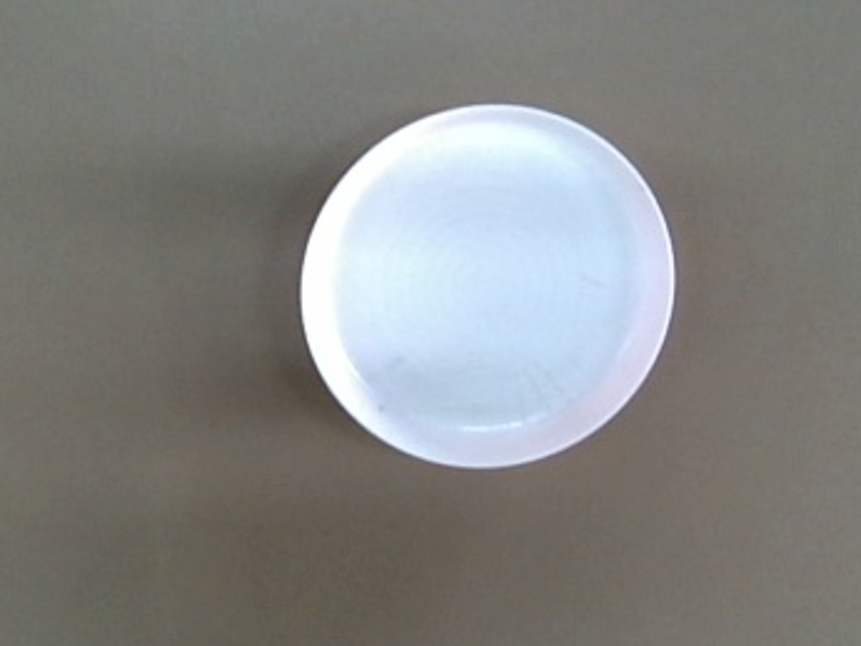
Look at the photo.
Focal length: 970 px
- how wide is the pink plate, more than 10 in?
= no
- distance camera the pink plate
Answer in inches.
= 19.4
